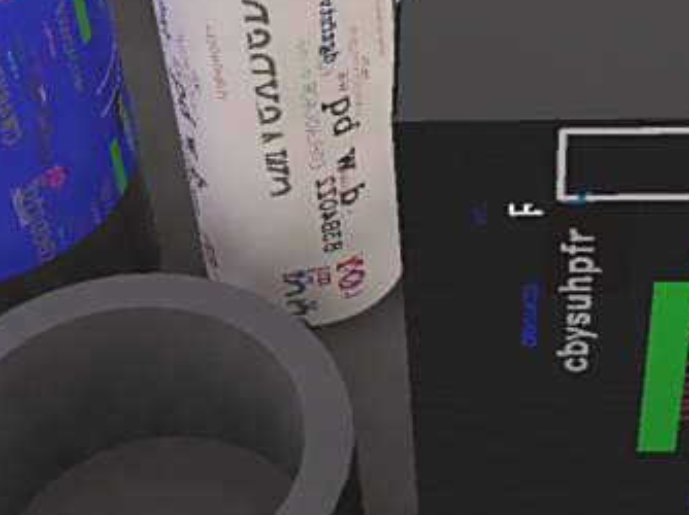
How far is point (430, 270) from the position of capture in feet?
0.82

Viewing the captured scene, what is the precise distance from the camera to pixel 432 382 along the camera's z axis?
0.27 metres

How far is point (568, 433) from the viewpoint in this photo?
0.28m

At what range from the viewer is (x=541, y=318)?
255mm

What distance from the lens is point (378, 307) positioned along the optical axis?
44.8 cm

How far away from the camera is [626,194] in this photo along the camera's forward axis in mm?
235

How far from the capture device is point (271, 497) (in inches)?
16.11

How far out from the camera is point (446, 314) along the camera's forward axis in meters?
0.26
